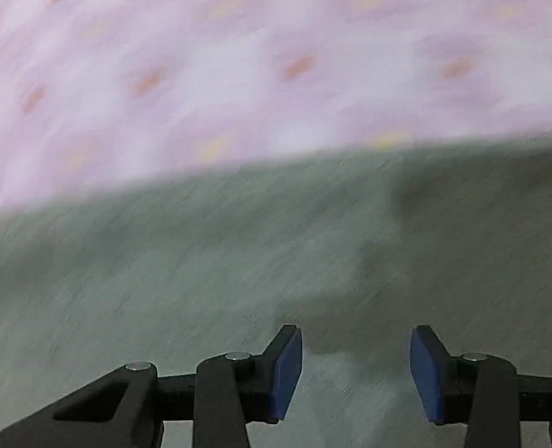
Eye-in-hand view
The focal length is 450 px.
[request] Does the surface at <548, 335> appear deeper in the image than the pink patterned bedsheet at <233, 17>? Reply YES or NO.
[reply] NO
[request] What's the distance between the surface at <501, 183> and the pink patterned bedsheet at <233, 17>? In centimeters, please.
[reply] 15.5 cm
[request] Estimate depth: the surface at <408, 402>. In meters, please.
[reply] 0.157 m
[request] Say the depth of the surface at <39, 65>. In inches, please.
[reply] 9.2 in
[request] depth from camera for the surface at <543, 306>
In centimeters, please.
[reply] 15.6 cm
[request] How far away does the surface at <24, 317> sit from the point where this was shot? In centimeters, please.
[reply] 19.5 cm
